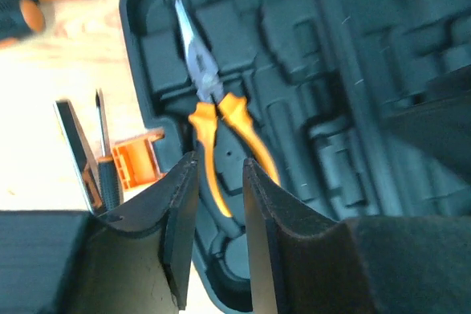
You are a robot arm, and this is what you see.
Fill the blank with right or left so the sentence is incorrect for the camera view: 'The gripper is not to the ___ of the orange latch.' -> right
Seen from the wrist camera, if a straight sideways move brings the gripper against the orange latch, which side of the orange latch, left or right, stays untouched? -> left
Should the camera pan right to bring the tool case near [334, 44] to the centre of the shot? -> yes
